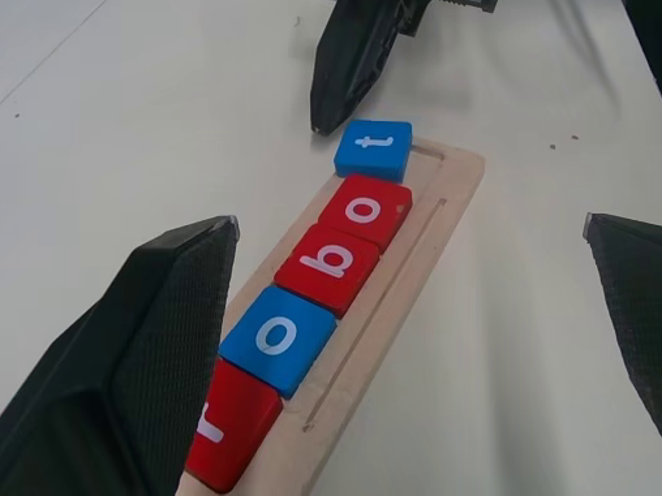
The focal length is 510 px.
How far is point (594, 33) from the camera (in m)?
0.324
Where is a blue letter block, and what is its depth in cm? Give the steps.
Location: (276, 340)
Opposite edges: (253, 375), (302, 298)
Size in pixels = √((302 − 253)² + (375 − 298)²) = 91 px
Real size ≈ 3.3 cm
Distance = focal length × real size / size in pixels = 510 × 3.3 / 91 = 18.5 cm
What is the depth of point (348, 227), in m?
0.221
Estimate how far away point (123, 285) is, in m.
0.069
